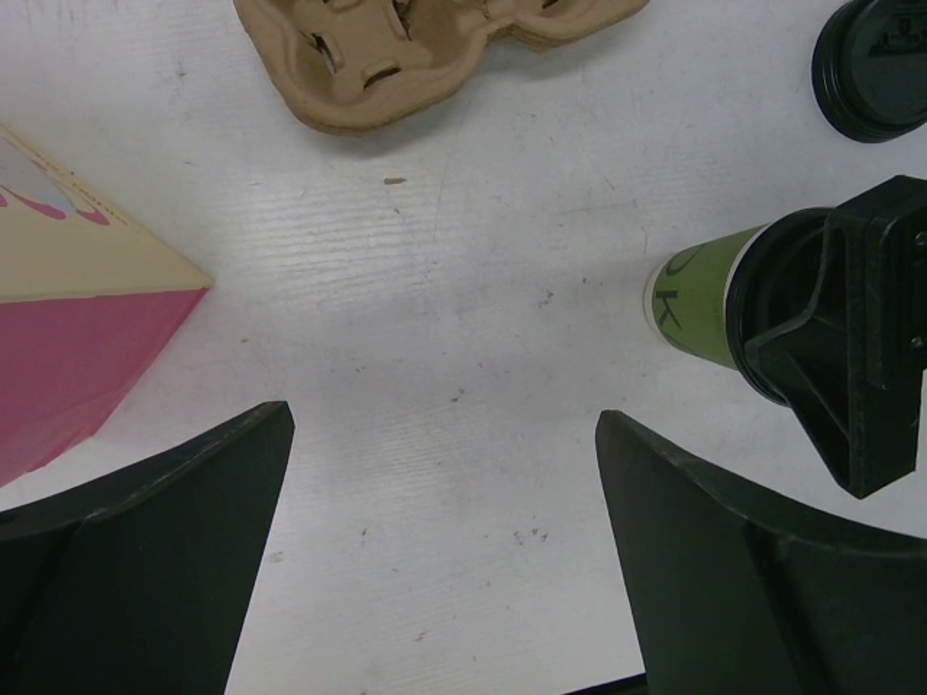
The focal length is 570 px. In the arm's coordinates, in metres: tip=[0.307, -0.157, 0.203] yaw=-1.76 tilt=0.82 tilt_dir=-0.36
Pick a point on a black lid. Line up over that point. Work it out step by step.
Black lid: pixel (871, 54)
Spot straight below the gripper: (397, 357)
Offset right in the picture ~ 0.283 m
Offset up in the picture ~ 0.187 m
Picture right, in the arm's axes = (cos(yaw), sin(yaw)) = (cos(-1.76), sin(-1.76)) = (-0.188, -0.982)
Picture up, in the arm's axes = (-sin(yaw), cos(yaw)) = (0.982, -0.188)
Move = offset right * picture right + offset up * picture up = 0.283 * (-0.188, -0.982) + 0.187 * (0.982, -0.188) = (0.130, -0.313) m
Goal = tip + move = (0.307, -0.157) + (0.130, -0.313) = (0.437, -0.470) m
Distance to move = sqrt(0.130**2 + (-0.313)**2) = 0.339 m
Already lined up (within 0.02 m)? 0.339 >= 0.02, so no
